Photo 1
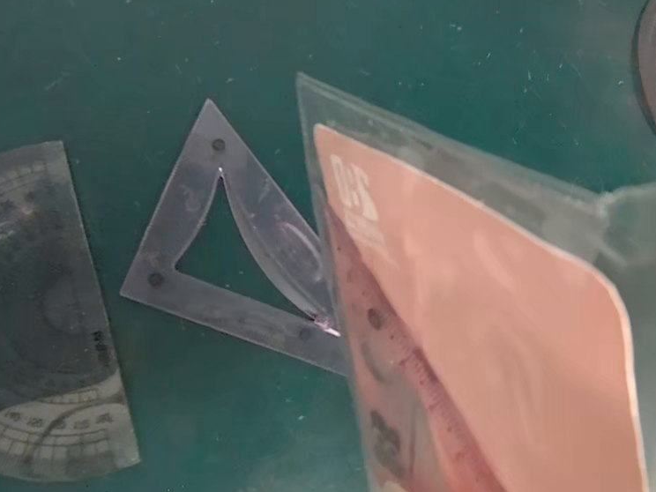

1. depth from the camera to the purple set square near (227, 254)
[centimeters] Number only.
21.2
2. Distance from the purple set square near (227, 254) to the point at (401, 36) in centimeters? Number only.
10.0
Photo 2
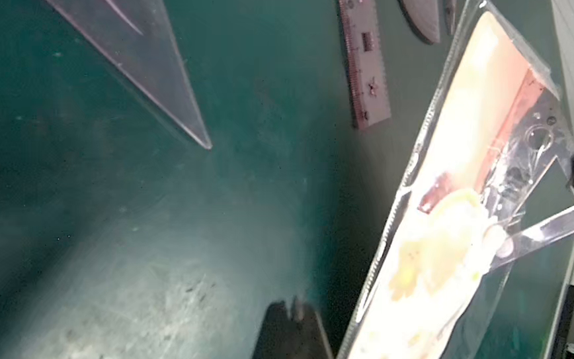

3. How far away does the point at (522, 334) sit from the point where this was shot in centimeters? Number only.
37.9
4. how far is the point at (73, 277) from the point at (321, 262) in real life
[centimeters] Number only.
9.6
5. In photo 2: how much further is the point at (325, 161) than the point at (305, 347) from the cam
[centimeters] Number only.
9.6
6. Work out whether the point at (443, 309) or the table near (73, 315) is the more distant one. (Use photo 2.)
point at (443, 309)
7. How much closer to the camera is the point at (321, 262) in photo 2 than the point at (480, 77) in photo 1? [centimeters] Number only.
4.7
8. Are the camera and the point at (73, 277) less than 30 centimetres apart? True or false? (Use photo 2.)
True.
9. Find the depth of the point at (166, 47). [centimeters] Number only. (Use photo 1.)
22.4
